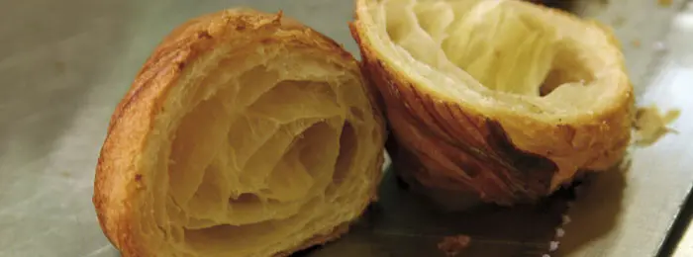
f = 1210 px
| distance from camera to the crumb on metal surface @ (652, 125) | 290 millimeters |
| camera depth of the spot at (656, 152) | 283 millimeters |
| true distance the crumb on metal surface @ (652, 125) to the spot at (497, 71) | 45 millimeters |
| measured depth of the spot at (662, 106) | 296 millimeters |
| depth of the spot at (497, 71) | 272 millimeters |
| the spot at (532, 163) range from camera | 259 millimeters |
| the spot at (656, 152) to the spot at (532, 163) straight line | 41 millimeters |
